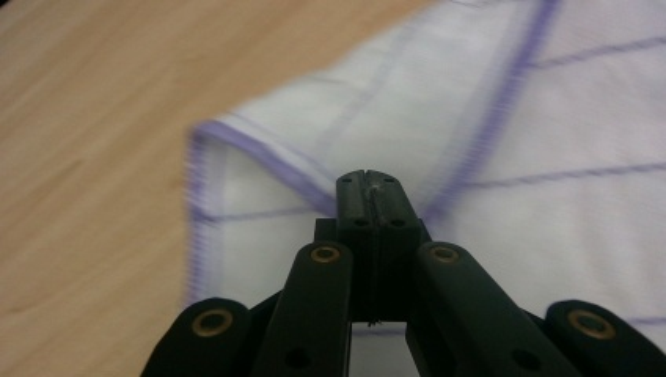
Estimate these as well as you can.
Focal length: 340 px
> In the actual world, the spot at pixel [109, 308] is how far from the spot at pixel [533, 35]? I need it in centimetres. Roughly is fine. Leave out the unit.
21
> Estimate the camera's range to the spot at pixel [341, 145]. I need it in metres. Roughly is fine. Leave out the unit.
0.14
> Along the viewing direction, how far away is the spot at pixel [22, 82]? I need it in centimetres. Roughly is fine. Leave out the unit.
22
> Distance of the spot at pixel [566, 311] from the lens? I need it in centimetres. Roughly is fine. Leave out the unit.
6
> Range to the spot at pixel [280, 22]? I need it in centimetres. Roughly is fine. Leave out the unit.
18
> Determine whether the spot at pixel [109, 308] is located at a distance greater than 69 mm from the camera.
Yes.
